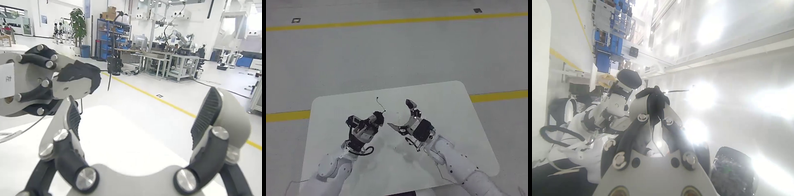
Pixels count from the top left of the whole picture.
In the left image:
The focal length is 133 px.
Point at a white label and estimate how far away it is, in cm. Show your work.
Location: (5, 79)
Endpoints: (5, 63), (6, 97)
Apparent span = √((6 - 5)² + (97 - 63)²) = 34 px
Physical span ≈ 3.8 cm
Distance = focal length · physical span / apparent span = 133 · 3.8 / 34 = 14.9 cm
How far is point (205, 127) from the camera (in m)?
0.079
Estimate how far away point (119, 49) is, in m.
4.070
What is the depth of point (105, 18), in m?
4.641
